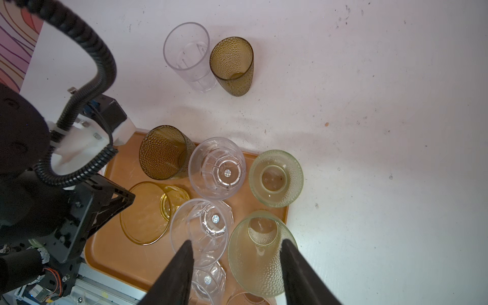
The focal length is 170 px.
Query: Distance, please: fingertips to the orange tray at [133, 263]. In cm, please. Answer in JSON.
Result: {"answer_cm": 34.5}
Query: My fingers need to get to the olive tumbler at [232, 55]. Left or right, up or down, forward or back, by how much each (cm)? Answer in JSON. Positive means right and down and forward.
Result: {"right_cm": 0.2, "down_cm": -9.5, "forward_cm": 29.1}
